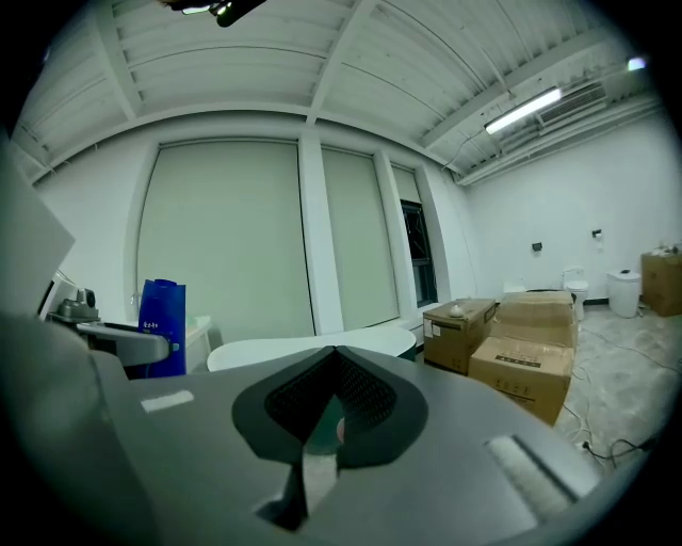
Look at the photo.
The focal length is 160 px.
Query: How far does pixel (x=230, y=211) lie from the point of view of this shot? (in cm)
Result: Its depth is about 117.1 centimetres.
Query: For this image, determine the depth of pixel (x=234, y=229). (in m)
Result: Somewhere near 1.176 metres.
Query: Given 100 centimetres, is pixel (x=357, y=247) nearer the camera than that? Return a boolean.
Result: false
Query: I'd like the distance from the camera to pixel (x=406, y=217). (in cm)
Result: 216.4 centimetres, roughly.
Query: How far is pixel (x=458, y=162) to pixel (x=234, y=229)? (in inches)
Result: About 141.2 inches.
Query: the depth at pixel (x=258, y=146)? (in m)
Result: The camera is 1.303 metres from pixel (x=258, y=146).
